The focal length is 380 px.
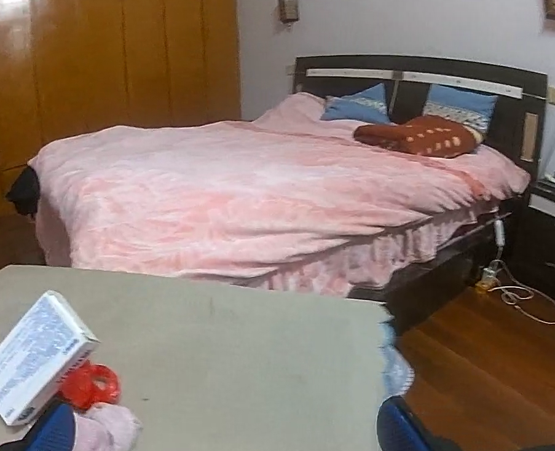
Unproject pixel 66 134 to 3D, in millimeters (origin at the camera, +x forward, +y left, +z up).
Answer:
(2702, 1678, 815)

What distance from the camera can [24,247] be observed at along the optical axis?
191.6 centimetres

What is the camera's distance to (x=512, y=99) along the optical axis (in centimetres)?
167.8

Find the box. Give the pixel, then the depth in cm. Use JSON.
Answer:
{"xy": [35, 359], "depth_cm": 22.4}

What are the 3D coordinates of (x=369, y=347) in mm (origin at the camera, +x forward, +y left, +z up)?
(356, -94, -118)

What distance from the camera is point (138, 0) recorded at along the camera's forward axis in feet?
9.003

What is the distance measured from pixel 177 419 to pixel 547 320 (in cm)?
160.2

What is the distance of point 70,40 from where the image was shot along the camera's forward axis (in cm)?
248.7

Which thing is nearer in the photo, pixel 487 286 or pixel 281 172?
pixel 281 172

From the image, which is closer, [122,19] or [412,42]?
[412,42]

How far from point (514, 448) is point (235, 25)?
3.864 m

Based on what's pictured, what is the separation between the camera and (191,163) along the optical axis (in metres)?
1.031

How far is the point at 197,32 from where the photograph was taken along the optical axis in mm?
3205

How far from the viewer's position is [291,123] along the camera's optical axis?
7.691ft

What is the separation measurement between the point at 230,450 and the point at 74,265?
19.13 inches

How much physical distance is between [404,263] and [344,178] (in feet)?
1.053

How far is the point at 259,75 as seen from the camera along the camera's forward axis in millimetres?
3408

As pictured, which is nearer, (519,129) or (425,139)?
(425,139)
